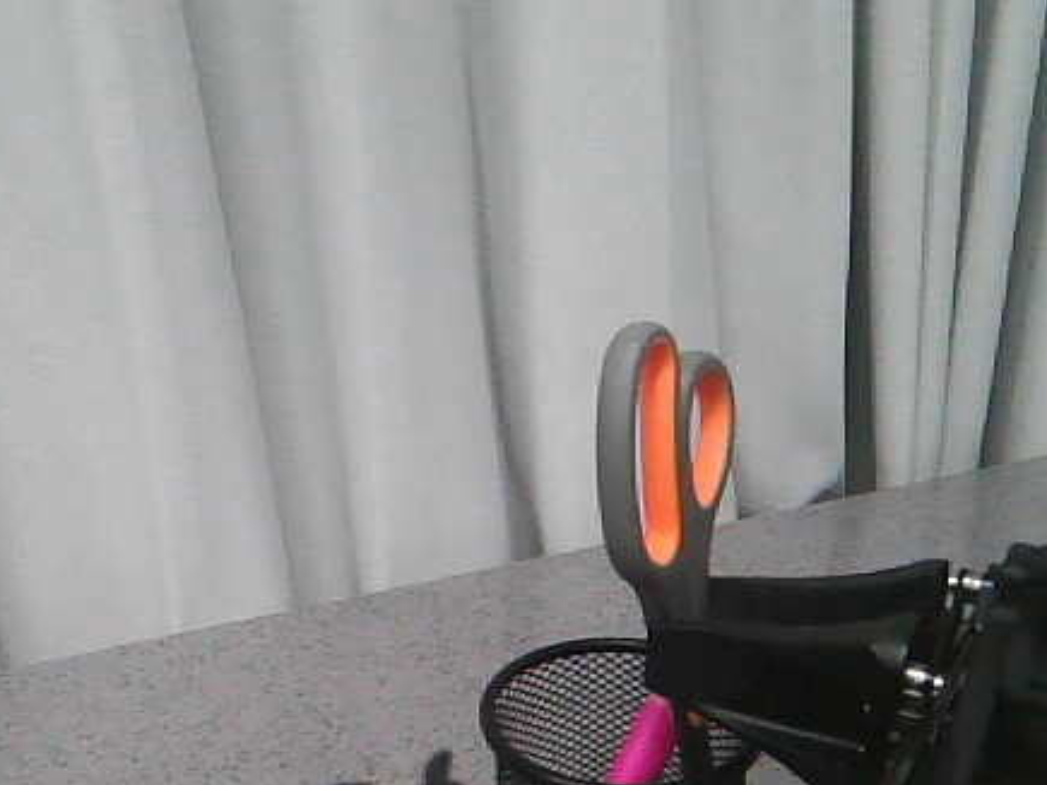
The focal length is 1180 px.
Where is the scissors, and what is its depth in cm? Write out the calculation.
Location: (660, 482)
Opposite edges: (666, 328), (666, 622)
Size in the image = 622 - 328 = 294 px
Physical size: about 7.9 cm
Distance from the camera = focal length * physical size / size in the image = 1180 * 7.9 / 294 = 31.7 cm
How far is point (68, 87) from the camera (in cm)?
53.5
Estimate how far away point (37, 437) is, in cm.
60.8
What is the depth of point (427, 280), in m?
0.624
